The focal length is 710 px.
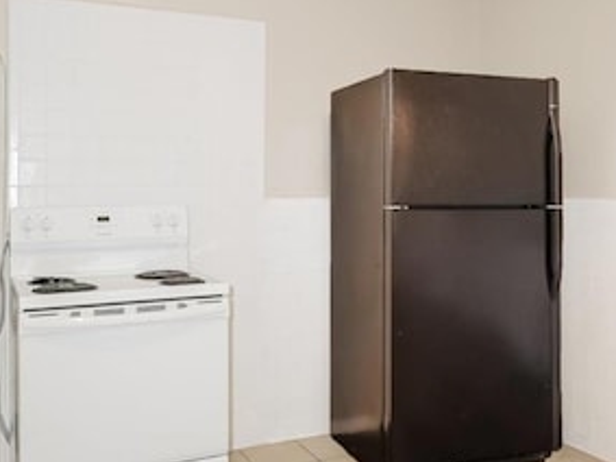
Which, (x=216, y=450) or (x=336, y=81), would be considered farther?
(x=336, y=81)

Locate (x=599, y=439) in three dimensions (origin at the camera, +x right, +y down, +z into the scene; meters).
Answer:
(1.33, 0.94, 3.36)

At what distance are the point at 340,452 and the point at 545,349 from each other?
107cm

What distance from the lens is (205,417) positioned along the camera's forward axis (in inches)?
107

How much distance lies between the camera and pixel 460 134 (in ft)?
9.91

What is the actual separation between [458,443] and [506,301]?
0.64 meters

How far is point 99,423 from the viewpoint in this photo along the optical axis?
2.54 meters

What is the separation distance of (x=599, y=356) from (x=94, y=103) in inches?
99.9

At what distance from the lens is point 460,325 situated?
10.2 ft

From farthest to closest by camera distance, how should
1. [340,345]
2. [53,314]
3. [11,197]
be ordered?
[340,345]
[11,197]
[53,314]

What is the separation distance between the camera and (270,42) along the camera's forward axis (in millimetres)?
3440

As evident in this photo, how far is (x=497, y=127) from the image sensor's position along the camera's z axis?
307cm

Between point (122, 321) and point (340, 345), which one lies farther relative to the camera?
point (340, 345)

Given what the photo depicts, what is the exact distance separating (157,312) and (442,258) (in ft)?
3.99

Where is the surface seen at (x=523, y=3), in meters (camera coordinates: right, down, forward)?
(1.13, -1.20, 3.63)

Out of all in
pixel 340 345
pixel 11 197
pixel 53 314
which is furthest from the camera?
pixel 340 345

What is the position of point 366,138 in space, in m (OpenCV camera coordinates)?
(0.26, -0.42, 3.15)

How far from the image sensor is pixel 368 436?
3.23 meters

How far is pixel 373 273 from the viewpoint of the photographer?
313 cm

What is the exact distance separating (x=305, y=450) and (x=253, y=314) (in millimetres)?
683

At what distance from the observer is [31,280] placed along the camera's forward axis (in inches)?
113

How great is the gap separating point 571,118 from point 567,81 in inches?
7.3
